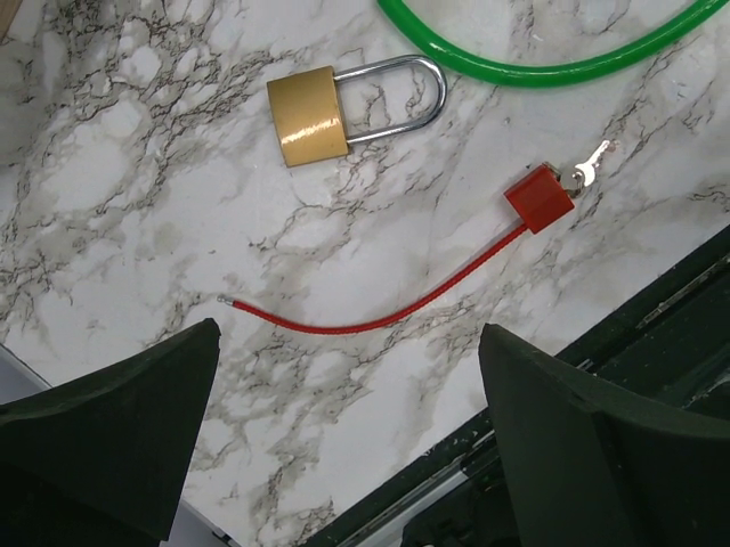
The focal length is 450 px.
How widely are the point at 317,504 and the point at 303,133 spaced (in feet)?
1.060

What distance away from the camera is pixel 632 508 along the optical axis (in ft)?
0.210

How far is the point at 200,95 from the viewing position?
31.4cm

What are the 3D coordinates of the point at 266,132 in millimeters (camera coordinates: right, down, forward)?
(-72, -103, 314)

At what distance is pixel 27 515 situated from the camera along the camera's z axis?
6.7 cm

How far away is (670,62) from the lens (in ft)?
0.871

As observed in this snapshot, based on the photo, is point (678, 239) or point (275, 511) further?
point (275, 511)

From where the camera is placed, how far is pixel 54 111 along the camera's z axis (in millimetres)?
333

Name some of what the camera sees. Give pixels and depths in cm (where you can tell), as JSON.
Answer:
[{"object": "thin red cable", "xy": [376, 323]}, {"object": "silver shackle", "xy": [309, 114], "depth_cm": 28.9}, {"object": "small red plastic lock block", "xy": [538, 197], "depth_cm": 28.1}, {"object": "white marble bench", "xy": [138, 184], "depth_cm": 34.0}, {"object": "tiny flat silvery metal key", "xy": [592, 170], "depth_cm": 28.9}]

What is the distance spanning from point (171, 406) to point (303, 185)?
23.1 cm

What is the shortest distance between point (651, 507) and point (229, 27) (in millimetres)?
337

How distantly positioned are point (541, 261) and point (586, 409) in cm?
25.0

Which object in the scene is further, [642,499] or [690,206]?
[690,206]

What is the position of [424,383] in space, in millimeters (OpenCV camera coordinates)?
(45, 83, 354)

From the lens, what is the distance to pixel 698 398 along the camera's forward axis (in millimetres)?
320

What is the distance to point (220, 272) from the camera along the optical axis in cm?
35.2

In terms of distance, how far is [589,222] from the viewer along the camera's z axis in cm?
30.0
